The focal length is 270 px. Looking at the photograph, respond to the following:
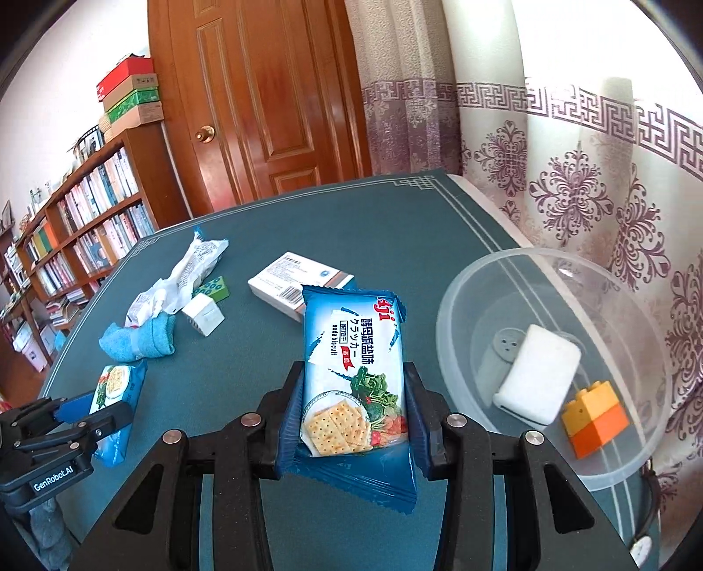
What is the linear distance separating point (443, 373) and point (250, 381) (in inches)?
6.05

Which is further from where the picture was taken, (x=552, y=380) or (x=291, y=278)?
(x=291, y=278)

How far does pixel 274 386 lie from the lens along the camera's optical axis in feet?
0.666

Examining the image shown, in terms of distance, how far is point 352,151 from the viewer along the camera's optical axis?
91.4cm

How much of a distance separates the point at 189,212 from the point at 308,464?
1239 millimetres

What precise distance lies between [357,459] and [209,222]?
1.826 ft

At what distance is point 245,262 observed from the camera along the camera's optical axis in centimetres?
34.9

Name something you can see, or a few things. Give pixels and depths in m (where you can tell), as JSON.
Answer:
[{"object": "clear plastic bowl", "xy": [466, 290]}, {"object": "white sponge-like block", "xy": [538, 374], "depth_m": 0.136}]

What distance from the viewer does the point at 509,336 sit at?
0.198 m

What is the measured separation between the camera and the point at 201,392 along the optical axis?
0.204 metres

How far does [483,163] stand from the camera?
16.10 inches

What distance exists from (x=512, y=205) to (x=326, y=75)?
784mm

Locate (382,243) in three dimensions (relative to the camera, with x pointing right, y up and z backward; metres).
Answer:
(0.037, 0.067, -0.330)

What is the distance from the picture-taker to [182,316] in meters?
0.286

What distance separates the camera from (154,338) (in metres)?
0.225

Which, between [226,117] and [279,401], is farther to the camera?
[226,117]

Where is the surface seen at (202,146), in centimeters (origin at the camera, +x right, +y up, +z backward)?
(-59.4, 60.1, -82.9)

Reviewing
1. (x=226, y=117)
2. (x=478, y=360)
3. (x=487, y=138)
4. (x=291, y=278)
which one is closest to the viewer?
(x=478, y=360)
